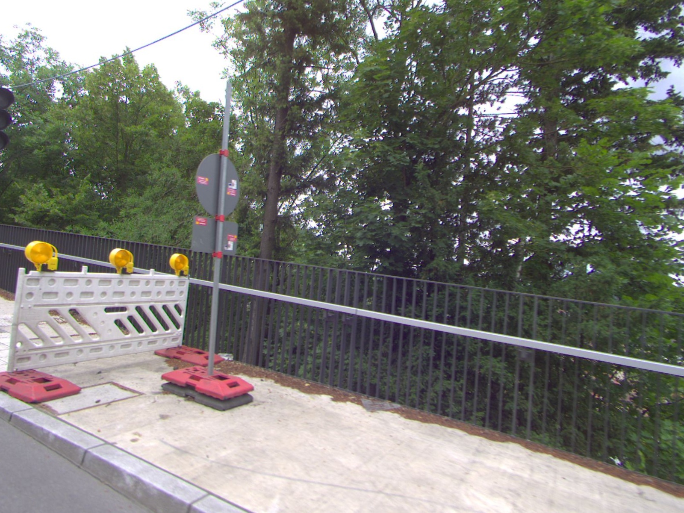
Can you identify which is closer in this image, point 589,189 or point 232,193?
point 232,193

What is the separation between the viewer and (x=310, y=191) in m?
10.0

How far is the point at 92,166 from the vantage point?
1996 centimetres

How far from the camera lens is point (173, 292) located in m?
5.44

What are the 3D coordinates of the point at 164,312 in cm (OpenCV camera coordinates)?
(-271, 82, 630)

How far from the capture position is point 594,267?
7.38 m

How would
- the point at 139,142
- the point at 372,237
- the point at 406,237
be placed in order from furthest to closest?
the point at 139,142, the point at 372,237, the point at 406,237

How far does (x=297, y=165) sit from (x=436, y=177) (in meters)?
3.61

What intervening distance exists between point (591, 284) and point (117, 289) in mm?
6382

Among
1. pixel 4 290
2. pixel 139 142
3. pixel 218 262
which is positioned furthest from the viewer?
pixel 139 142

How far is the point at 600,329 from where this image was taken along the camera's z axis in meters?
5.54

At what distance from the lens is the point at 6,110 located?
18.1ft

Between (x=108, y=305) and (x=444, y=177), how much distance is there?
505 cm

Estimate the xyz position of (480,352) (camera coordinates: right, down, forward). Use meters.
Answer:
(2.31, 1.55, 7.12)

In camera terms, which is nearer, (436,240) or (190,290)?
(190,290)

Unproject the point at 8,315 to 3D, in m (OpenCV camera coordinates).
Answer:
(-5.63, 0.95, 6.83)

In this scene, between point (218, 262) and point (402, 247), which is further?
point (402, 247)

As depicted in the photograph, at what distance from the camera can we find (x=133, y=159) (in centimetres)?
1770

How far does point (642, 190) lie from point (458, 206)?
11.4 ft

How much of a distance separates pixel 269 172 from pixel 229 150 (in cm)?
570

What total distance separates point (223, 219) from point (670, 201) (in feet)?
31.4

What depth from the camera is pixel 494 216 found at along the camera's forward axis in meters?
6.57

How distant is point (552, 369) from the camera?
688 cm
